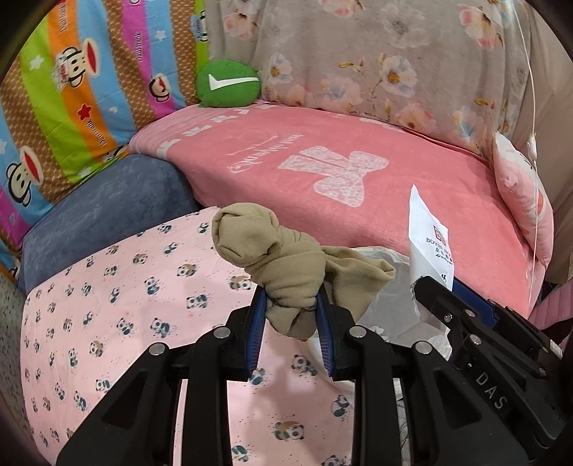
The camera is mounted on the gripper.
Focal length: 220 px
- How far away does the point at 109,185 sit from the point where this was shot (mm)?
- 581 mm
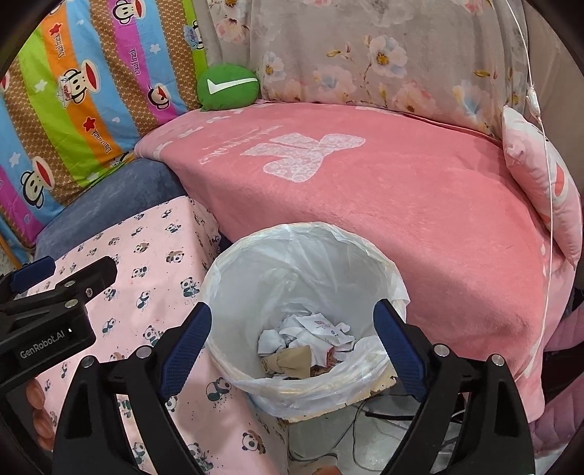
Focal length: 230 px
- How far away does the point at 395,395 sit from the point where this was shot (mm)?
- 719 mm
